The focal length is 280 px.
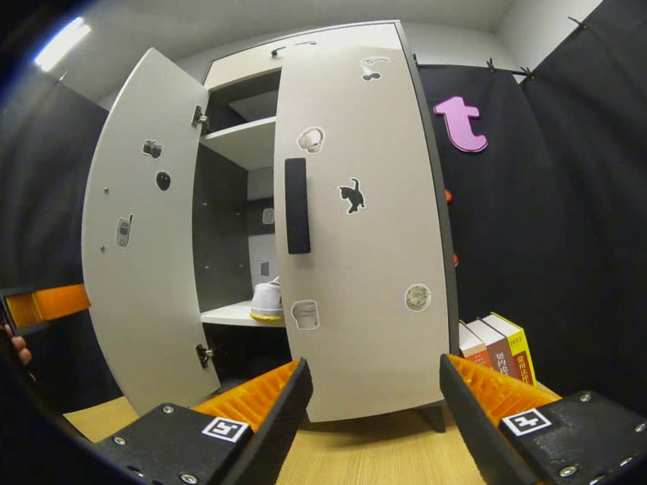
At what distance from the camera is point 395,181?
41.6cm

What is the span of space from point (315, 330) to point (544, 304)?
814 millimetres

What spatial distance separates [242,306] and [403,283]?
0.444 m

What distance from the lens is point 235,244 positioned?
74.8cm

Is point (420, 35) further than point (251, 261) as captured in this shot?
Yes

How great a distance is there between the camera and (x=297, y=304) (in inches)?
16.57

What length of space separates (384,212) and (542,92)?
104.9cm

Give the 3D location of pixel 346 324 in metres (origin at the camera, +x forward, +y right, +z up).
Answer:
(0.413, 0.034, -0.149)

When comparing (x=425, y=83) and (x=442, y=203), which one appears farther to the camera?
(x=425, y=83)

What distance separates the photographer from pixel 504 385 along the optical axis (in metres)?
0.084

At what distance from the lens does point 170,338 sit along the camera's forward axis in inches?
17.30

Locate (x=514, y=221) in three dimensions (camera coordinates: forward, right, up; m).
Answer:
(0.749, 0.642, 0.078)

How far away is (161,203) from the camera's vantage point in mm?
456

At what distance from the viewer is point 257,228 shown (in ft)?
2.705

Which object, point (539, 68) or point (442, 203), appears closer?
point (442, 203)

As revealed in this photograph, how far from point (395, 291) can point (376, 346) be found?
4.30 inches

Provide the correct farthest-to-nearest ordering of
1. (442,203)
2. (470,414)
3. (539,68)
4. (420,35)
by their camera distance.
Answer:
1. (420,35)
2. (539,68)
3. (442,203)
4. (470,414)

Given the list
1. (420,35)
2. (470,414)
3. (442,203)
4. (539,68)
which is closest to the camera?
(470,414)

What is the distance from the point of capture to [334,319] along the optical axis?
0.415m

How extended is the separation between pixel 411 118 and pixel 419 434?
73.5 centimetres

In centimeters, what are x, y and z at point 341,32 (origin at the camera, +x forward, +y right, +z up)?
(49.1, 1.4, 60.5)

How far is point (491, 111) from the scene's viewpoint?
2.608 feet

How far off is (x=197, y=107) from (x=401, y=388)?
79.6cm
